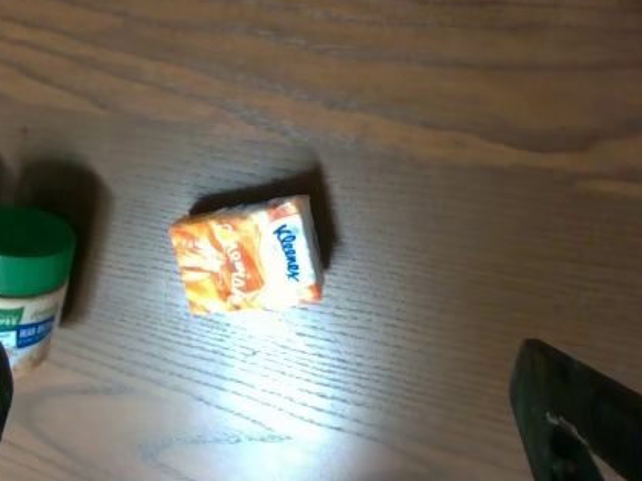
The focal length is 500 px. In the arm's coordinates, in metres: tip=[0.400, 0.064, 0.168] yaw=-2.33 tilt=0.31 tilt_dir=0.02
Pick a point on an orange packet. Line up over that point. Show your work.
Orange packet: at (244, 245)
Going straight down, the gripper lands at: (330, 201)
Offset right in the image ≈ -0.040 m
Offset up in the image ≈ -0.019 m
Image right, in the arm's axes = (cos(yaw), sin(yaw)) = (cos(-2.33), sin(-2.33)) = (-0.688, -0.725)
Image up, in the arm's axes = (-sin(yaw), cos(yaw)) = (0.725, -0.688)
Move = offset right × image right + offset up × image up = -0.040 × (-0.688, -0.725) + (-0.019) × (0.725, -0.688) = (0.014, 0.042) m
Goal = tip + move = (0.400, 0.064) + (0.014, 0.042) = (0.414, 0.106) m
Distance to move = √(0.014² + 0.042²) = 0.044 m
Lined up before the move (within 0.02 m)? 0.044 ≥ 0.02, so no
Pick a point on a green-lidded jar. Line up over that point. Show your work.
Green-lidded jar: at (8, 242)
Going straight down, the gripper lands at: (330, 201)
Offset right in the image ≈ -0.163 m
Offset up in the image ≈ -0.021 m
Image right, in the arm's axes = (cos(yaw), sin(yaw)) = (cos(-2.33), sin(-2.33)) = (-0.688, -0.725)
Image up, in the arm's axes = (-sin(yaw), cos(yaw)) = (0.725, -0.688)
Move = offset right × image right + offset up × image up = -0.163 × (-0.688, -0.725) + (-0.021) × (0.725, -0.688) = (0.097, 0.133) m
Goal = tip + move = (0.400, 0.064) + (0.097, 0.133) = (0.497, 0.197) m
Distance to move = √(0.097² + 0.133²) = 0.165 m
Lined up before the move (within 0.02 m)? 0.165 ≥ 0.02, so no
